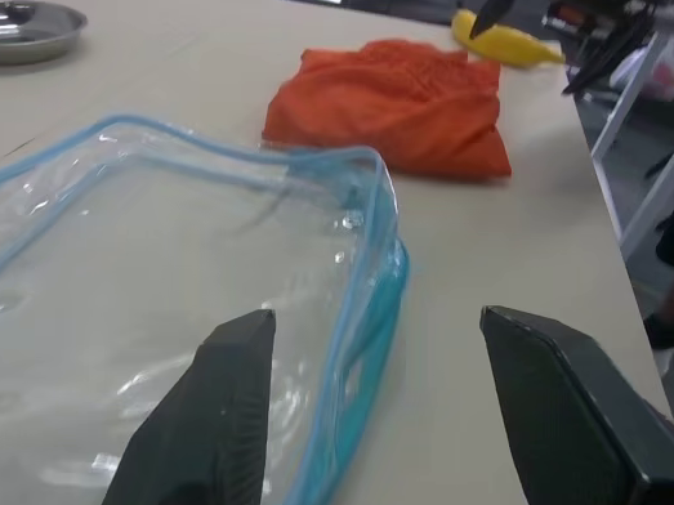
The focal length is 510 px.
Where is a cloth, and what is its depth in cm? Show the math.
Pixel: (414, 101)
Opposite edges: (285, 83), (495, 123)
Apparent span = √((495 − 285)² + (123 − 83)²) = 214 px
Actual span ≈ 16.5 cm
Distance from the camera = focal length × actual span ÷ apparent span = 510 × 16.5 ÷ 214 = 39.3 cm
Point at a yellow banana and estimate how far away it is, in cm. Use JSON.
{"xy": [505, 45], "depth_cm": 58.5}
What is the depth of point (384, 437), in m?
0.199
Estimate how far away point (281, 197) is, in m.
0.325
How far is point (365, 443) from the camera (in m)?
0.195
